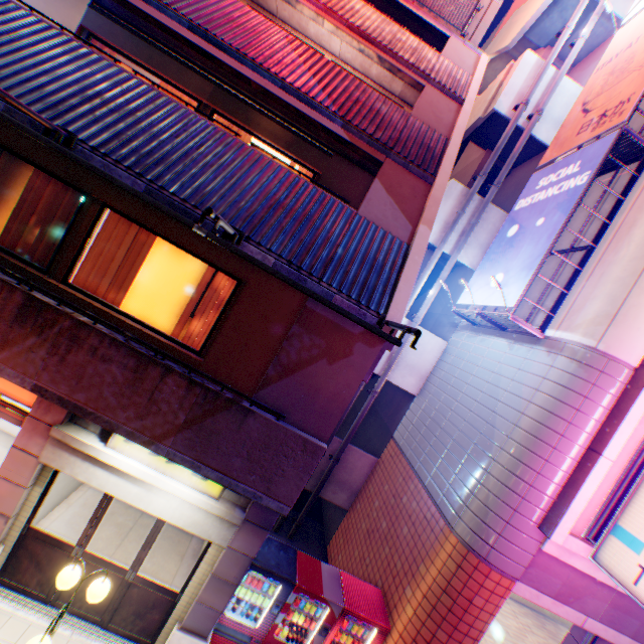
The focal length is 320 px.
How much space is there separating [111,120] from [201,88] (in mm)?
3379

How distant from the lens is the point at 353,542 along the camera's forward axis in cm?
972

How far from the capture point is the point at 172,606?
235 inches

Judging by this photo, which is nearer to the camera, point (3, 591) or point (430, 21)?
point (3, 591)

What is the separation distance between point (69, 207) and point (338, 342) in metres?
5.43

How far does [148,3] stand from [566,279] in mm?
10211

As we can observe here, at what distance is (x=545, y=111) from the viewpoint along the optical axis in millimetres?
10359

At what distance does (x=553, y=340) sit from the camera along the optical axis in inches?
265

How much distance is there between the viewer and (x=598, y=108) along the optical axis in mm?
8008

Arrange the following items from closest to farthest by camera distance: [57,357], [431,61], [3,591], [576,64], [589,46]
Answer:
1. [57,357]
2. [3,591]
3. [431,61]
4. [589,46]
5. [576,64]

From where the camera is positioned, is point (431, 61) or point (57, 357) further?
point (431, 61)

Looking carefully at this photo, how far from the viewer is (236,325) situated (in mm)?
5828

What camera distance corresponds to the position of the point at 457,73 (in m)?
9.18

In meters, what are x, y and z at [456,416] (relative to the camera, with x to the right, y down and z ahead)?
(3.49, 2.45, 8.38)

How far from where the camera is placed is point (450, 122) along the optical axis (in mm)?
7984

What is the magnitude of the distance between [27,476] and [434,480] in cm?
818

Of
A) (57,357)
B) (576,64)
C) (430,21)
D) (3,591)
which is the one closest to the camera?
(57,357)

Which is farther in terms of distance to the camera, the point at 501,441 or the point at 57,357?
the point at 501,441

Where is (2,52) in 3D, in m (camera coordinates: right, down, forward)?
(-4.42, -3.73, 4.46)

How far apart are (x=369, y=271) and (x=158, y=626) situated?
756cm

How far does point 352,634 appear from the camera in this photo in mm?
6812

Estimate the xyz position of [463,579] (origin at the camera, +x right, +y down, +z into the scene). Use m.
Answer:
(2.73, 4.96, 6.21)

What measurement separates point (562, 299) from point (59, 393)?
30.9 feet
